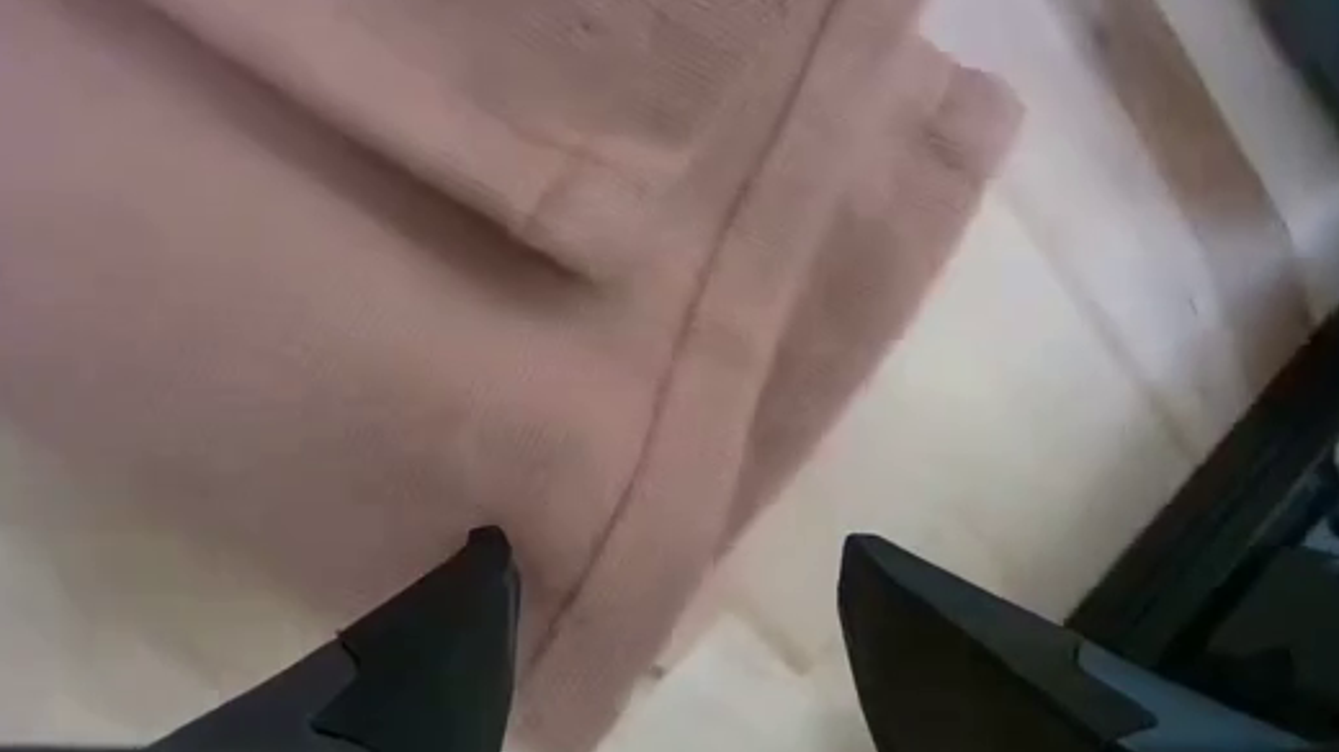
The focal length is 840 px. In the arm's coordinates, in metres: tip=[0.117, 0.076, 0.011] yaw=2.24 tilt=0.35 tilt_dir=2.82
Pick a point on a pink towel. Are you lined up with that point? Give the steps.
Pink towel: at (421, 253)
Going straight down, the gripper lands at: (635, 514)
Error right in the picture ~ -0.033 m
Error up in the picture ~ 0.042 m
Picture right, in the arm's axes = (cos(yaw), sin(yaw)) = (cos(2.24), sin(2.24)) = (-0.620, 0.784)
Picture up, in the arm's axes = (-sin(yaw), cos(yaw)) = (-0.784, -0.620)
Move = error right * picture right + error up * picture up = -0.033 * (-0.620, 0.784) + 0.042 * (-0.784, -0.620) = (-0.012, -0.052) m
New position = tip + move = (0.117, 0.076) + (-0.012, -0.052) = (0.105, 0.024) m
Length of the move = sqrt((-0.012)**2 + (-0.052)**2) = 0.053 m
Lined up (within 0.02 m)? 0.053 >= 0.02, so no
